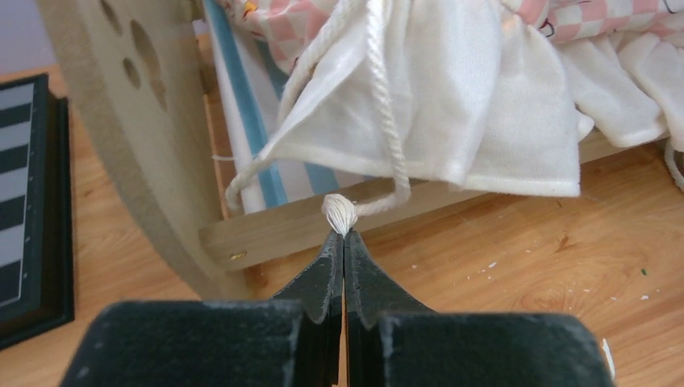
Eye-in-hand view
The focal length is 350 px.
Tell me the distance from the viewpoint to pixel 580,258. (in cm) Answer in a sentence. The distance from the camera to pixel 580,258 is 31.4 cm.
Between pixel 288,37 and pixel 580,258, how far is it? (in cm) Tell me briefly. Straight-line distance, pixel 580,258 to pixel 288,37: 31.1 cm.
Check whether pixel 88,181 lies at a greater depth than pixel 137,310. yes
